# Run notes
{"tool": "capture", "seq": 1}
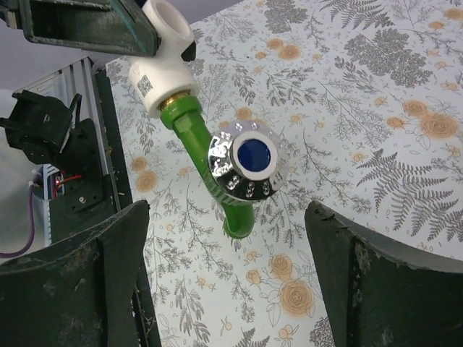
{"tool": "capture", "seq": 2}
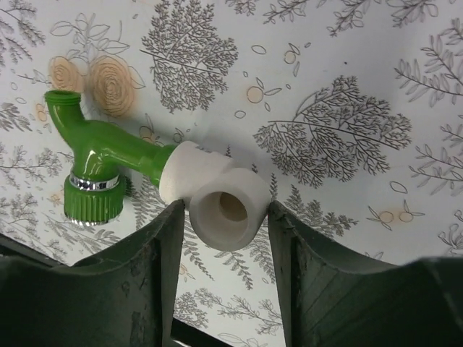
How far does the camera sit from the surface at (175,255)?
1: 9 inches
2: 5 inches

2

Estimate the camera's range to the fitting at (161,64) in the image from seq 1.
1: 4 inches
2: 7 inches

2

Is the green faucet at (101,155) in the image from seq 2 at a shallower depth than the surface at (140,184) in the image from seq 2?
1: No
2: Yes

2

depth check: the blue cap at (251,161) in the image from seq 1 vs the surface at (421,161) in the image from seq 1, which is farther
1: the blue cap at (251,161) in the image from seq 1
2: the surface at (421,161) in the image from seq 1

2

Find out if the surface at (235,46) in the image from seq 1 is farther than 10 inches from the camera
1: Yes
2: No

1

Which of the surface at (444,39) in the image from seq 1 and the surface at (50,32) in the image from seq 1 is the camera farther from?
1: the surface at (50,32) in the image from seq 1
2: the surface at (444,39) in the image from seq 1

2

